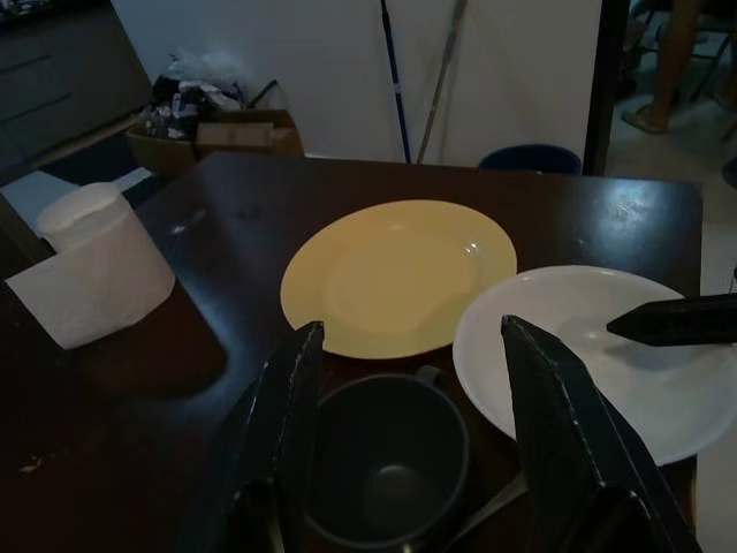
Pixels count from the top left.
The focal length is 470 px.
Check which of point column 273, row 456 and the cup at column 386, row 467 is farther from the camera.
the cup at column 386, row 467
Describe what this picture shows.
A gripper is held over a dark table with a yellow plate, a white dish, a dark mug and a roll of white paper, with a cardboard box and two poles in the background.
How far from the cup at column 386, row 467 is point column 80, row 452?
approximately 241mm
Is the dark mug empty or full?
The dark mug looks empty.
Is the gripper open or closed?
The gripper is open.
